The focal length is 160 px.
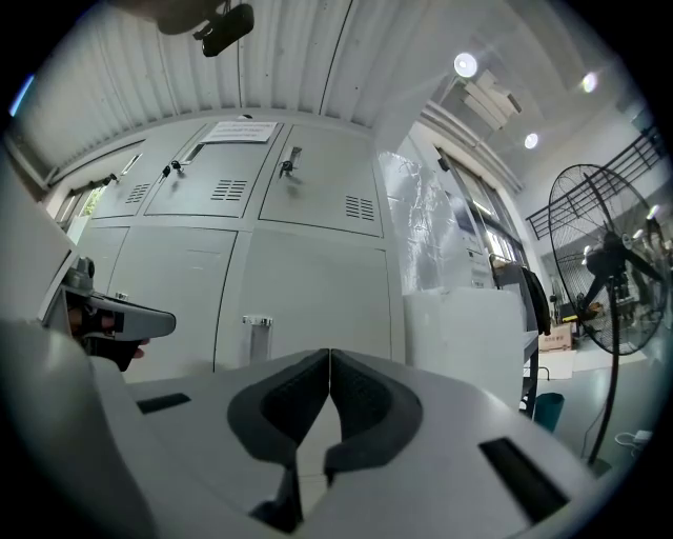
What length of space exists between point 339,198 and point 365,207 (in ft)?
0.211

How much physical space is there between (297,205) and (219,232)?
0.157m

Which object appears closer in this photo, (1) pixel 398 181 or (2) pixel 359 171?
(2) pixel 359 171

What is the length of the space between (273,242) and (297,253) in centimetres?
4.6

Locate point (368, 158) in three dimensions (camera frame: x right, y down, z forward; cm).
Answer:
(11.4, -35.8, 43.0)

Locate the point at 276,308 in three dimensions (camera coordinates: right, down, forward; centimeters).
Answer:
(-8.7, 5.6, 23.6)

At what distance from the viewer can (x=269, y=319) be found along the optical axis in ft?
0.751

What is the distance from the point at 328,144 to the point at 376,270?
1.335 ft

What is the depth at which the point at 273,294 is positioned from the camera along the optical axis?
243 mm

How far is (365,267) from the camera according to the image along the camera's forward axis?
0.298 m

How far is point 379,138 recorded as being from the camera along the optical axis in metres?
1.171

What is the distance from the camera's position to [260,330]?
8.68 inches

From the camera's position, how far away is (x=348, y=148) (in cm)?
42.3

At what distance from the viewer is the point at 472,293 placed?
0.899 feet

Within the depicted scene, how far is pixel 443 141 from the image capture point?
261.3 cm

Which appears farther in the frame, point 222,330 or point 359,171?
point 359,171

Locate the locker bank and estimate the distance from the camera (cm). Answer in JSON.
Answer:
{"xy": [283, 275], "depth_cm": 25.6}

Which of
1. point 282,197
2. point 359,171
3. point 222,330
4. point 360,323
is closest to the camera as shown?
point 222,330
